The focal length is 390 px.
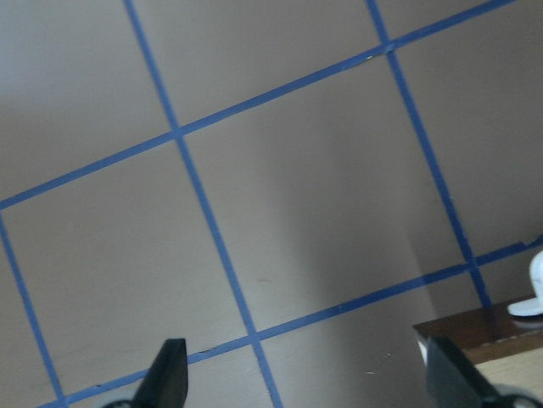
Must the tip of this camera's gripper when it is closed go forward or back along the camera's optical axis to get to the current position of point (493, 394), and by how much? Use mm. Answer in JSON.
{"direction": "back", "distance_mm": 49}

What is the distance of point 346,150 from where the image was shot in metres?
0.417

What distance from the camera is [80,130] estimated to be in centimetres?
45.3

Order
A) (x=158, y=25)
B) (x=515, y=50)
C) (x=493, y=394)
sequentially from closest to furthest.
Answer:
(x=493, y=394) → (x=515, y=50) → (x=158, y=25)

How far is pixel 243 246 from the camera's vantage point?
43.0 centimetres

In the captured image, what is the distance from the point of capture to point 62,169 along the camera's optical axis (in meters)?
0.455

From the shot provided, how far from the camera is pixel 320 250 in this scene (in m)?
0.420

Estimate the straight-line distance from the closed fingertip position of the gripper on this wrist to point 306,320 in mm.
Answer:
270

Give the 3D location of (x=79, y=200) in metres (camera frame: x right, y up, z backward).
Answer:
(-0.226, 0.004, -0.453)

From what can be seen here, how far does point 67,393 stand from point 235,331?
0.214 metres

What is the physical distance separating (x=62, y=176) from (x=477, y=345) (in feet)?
1.460

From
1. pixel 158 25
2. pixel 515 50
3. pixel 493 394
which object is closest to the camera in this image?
pixel 493 394

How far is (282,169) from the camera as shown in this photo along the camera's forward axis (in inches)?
16.74

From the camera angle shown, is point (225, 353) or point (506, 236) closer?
point (506, 236)

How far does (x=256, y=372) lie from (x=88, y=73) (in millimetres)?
387

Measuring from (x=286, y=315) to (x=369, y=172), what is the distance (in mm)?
177

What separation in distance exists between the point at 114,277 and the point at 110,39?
0.272m

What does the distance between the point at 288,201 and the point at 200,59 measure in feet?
0.610

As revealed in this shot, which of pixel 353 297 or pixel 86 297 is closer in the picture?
pixel 353 297

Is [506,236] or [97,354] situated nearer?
[506,236]

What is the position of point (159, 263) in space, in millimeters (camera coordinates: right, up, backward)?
(-130, -67, -441)

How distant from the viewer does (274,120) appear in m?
0.426

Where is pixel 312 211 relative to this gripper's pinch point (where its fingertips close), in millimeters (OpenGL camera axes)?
(28, 50, -261)

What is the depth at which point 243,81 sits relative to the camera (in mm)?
430

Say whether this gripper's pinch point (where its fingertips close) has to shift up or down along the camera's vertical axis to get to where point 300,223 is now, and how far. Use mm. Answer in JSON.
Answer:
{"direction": "up", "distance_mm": 36}

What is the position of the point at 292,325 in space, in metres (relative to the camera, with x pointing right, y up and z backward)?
(0.018, -0.131, -0.423)

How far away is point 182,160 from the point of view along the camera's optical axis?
43.8cm
